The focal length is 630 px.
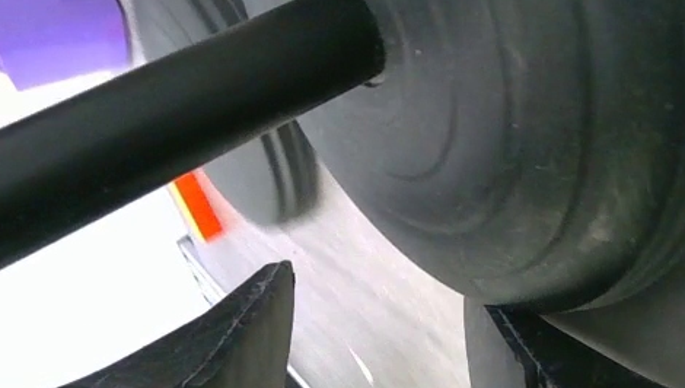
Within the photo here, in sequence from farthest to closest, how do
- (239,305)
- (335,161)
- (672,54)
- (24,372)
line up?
(24,372) → (335,161) → (239,305) → (672,54)

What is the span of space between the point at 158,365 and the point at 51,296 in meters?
0.57

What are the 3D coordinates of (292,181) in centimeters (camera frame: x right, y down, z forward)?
(-1.6, -0.4, 20.4)

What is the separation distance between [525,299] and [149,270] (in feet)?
1.93

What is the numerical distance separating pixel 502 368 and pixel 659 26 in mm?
55

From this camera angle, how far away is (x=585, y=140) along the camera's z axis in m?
0.07

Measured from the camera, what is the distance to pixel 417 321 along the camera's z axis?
7.69 inches

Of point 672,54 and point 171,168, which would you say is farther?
point 171,168

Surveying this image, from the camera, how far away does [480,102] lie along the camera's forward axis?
0.09m

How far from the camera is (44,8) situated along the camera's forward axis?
1.080ft

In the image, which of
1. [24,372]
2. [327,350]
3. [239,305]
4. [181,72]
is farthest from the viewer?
[24,372]

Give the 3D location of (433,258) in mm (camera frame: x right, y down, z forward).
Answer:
(18, 13, 125)

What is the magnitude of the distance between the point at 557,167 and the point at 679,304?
0.04m

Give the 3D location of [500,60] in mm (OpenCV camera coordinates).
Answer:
(20, -17, 79)

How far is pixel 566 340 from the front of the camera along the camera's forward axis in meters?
0.09

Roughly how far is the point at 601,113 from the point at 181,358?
65 millimetres

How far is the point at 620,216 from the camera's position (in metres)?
0.08

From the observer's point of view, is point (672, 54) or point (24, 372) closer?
point (672, 54)

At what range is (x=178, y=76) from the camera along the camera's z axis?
0.09 metres

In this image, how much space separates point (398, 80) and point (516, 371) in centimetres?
4.8

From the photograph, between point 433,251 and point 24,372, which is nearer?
point 433,251

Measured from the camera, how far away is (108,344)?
65.1 centimetres

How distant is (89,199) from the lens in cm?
8.6
